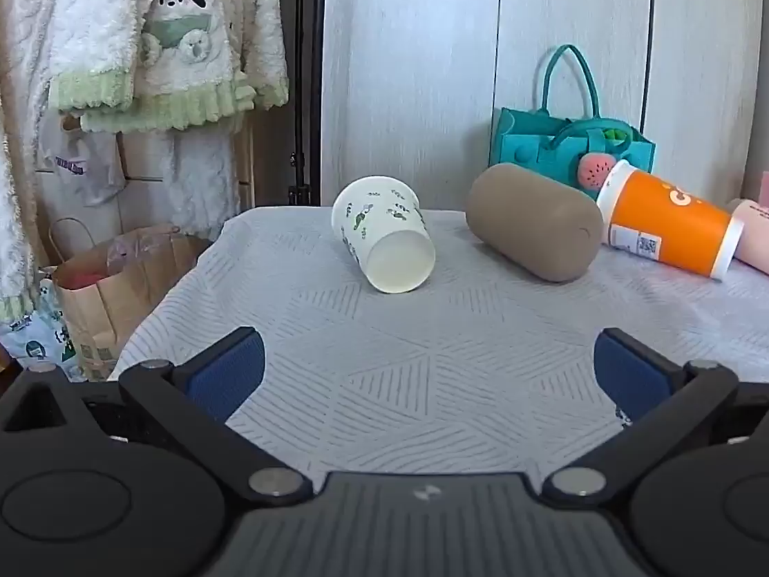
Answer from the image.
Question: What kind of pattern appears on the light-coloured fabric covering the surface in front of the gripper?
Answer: The fabric has a geometric pattern of triangles filled with parallel lines.

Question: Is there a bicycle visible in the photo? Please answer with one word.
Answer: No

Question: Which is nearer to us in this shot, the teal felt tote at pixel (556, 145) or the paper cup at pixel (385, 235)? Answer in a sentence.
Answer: Pretty sure it's the paper cup.

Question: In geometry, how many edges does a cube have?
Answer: A cube has twelve edges.

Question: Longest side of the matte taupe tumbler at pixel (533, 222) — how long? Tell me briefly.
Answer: around 12.2 centimeters

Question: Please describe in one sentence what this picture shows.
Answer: A black gripper with blue pads faces a cloth-covered surface on which several cups and a rounded taupe object lie on their sides, with a teal bag, fluffy garments and a paper bag in the background.

